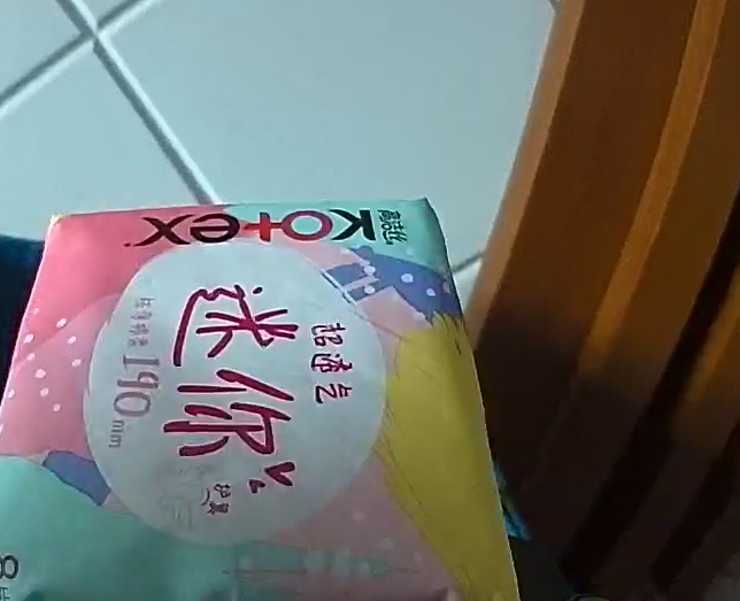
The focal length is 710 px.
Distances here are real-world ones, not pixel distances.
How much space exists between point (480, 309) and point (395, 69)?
25.1 cm

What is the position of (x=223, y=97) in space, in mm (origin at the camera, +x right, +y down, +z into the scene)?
(-140, -201, 668)

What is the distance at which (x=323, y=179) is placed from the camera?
71.7 centimetres

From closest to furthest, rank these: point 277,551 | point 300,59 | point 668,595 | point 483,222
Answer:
point 277,551
point 300,59
point 483,222
point 668,595

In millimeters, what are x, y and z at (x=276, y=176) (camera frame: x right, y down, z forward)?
(-94, -126, 708)

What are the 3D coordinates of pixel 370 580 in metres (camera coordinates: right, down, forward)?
(0.001, 0.033, 0.080)

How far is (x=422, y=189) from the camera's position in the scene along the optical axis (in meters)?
0.736

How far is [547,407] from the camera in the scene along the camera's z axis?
0.740m

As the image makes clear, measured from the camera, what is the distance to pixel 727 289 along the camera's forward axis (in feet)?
2.270

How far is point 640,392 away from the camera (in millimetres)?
701

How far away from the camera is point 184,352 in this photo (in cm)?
9.7

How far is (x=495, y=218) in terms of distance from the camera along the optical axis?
0.757 meters

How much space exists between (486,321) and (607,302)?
12.7 cm

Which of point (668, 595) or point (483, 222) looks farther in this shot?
point (668, 595)

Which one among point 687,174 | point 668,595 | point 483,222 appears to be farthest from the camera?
point 668,595

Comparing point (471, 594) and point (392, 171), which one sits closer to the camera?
point (471, 594)

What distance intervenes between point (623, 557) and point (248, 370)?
85.0 cm

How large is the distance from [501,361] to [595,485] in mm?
196

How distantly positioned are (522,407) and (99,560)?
690mm

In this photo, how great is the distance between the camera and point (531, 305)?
2.246 feet

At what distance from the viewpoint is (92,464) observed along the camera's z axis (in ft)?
0.280

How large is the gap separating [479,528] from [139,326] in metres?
0.056
